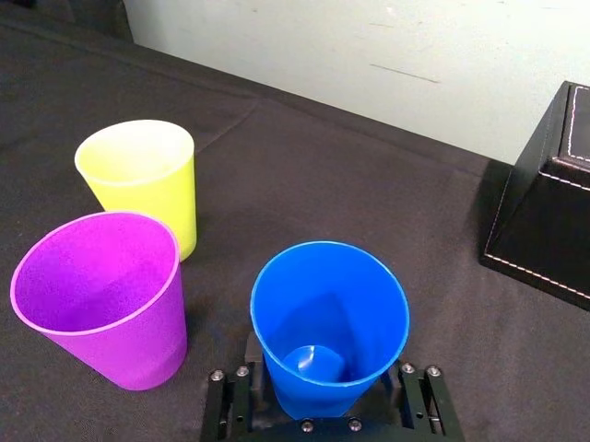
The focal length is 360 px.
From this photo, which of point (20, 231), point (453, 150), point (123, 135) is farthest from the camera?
point (453, 150)

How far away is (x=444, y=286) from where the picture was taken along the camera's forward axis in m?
0.252

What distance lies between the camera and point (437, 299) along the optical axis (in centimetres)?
24.4

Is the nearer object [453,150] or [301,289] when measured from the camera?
[301,289]

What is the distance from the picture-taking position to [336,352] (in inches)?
7.95

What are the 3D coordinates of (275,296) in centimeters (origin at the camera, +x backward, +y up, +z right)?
(-17.0, -3.3, -1.1)

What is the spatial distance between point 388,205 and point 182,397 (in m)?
0.210

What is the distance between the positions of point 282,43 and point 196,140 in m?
0.437

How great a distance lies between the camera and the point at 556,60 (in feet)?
1.614

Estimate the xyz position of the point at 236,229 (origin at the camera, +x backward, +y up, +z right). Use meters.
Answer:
(-0.278, -0.002, -0.048)

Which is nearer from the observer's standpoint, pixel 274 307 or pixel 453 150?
pixel 274 307

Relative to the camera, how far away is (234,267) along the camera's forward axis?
9.97 inches

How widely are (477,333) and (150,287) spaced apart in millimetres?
200

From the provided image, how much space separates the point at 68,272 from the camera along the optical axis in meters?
0.167

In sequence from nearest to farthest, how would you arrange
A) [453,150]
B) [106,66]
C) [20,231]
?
[20,231], [453,150], [106,66]

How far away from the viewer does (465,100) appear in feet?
1.914

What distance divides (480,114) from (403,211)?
387 mm

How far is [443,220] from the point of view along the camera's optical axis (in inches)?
11.73

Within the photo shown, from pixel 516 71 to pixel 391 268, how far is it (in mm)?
444

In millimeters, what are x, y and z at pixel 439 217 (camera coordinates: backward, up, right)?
(-300, 7, 116)

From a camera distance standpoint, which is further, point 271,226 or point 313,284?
point 271,226

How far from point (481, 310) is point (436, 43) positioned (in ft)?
1.548

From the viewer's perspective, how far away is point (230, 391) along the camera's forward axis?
14.9cm
